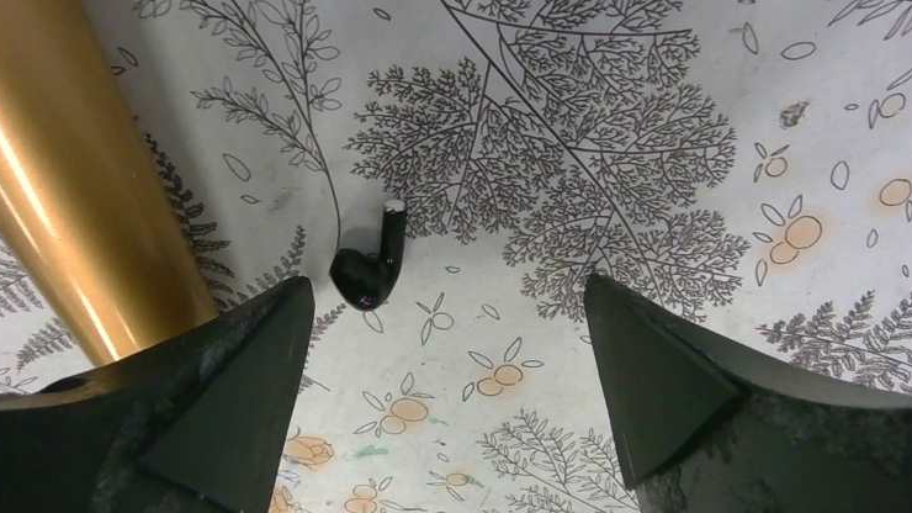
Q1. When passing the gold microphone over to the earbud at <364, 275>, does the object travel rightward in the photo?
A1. yes

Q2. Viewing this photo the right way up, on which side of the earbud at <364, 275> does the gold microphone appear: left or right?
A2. left

